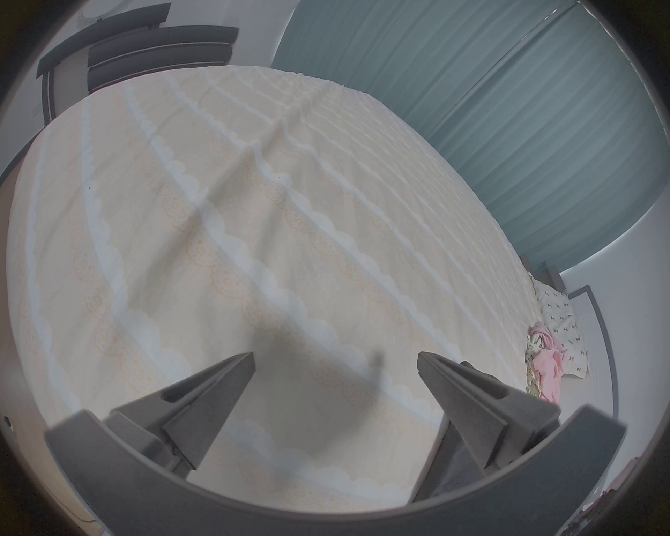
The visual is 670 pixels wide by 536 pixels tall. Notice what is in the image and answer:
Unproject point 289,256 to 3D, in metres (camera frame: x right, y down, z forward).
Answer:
(-0.033, -0.009, 0.130)

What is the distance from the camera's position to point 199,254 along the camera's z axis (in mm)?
98

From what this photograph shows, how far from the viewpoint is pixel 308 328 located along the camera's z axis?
0.376 ft

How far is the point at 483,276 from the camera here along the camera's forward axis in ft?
1.036

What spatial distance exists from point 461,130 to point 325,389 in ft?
5.165

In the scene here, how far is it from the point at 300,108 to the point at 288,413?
411 mm

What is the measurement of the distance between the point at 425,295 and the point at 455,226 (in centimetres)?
25.5

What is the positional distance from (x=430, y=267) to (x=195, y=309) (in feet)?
0.799

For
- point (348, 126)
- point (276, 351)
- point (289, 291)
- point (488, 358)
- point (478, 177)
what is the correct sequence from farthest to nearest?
1. point (478, 177)
2. point (348, 126)
3. point (488, 358)
4. point (289, 291)
5. point (276, 351)

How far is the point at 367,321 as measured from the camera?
138mm

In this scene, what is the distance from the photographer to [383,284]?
164mm

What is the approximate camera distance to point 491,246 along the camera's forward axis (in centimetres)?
48.2

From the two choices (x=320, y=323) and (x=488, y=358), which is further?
(x=488, y=358)

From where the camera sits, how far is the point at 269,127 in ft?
0.602

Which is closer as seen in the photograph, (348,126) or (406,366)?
(406,366)

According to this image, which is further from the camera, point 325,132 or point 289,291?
point 325,132

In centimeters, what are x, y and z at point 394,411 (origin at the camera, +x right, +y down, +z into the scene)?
(4.6, 11.1, 11.3)

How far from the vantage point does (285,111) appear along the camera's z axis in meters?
0.226

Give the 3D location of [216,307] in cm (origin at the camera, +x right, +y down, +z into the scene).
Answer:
(-6.8, 2.3, 9.3)

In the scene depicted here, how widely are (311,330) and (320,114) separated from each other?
382 mm

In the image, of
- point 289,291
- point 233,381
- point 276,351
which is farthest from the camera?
point 289,291

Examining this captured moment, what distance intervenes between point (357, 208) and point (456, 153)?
1.411 meters

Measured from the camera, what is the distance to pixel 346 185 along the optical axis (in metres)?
0.206
